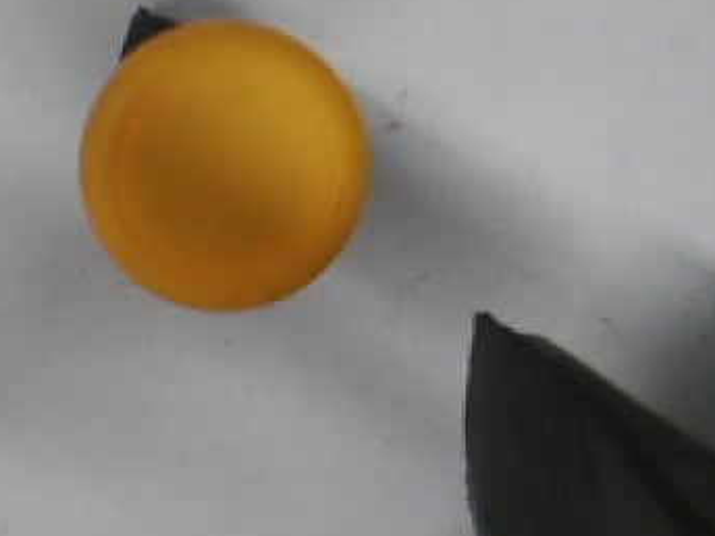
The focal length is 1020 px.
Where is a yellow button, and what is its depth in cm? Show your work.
Pixel: (223, 167)
Edge pixels: (224, 21), (224, 308)
Apparent size = 308 - 21 = 287 px
True size ≈ 3.8 cm
Depth = focal length * true size / apparent size = 1020 * 3.8 / 287 = 13.5 cm
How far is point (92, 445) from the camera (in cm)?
21.9
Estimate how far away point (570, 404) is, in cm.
10.1
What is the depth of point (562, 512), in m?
0.100
